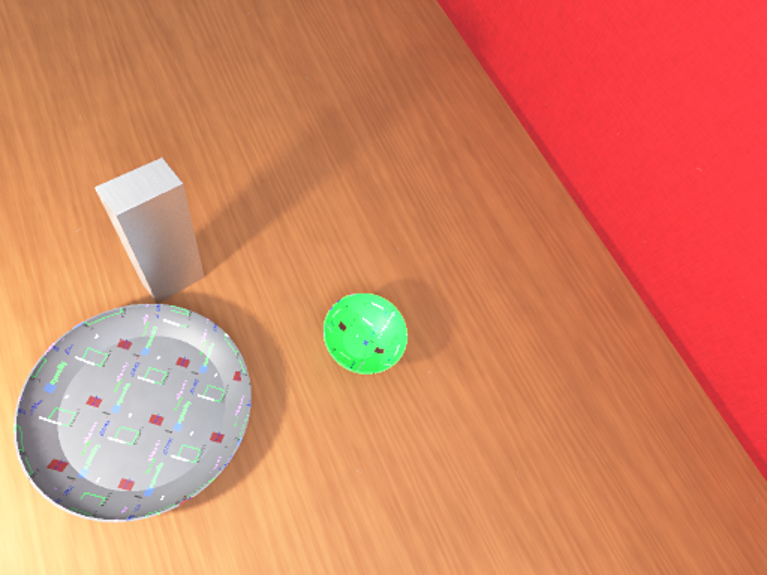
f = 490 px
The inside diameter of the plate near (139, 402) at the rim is 24.2 cm.
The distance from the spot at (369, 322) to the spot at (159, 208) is 31.3 cm.
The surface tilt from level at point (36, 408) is 45°.
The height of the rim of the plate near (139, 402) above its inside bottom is 3.1 cm.
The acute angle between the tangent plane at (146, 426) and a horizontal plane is 0°.
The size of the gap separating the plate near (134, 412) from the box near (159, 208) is 1.3 cm.
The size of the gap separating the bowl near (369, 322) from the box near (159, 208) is 17.6 cm.
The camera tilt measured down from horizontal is 62°.
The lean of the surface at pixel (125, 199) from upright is 89°.
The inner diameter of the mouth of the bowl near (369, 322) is 10.9 cm.
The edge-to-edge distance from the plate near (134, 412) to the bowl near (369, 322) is 10.0 cm.
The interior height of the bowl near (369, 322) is 3.7 cm.
